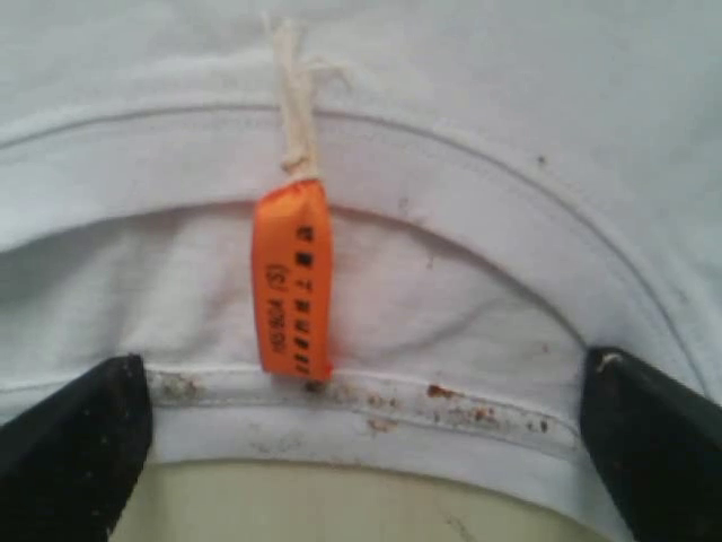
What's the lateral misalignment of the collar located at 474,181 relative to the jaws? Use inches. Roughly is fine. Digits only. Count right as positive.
1
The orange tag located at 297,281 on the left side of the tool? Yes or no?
Yes
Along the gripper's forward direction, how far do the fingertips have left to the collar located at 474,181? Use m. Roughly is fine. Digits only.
0.01
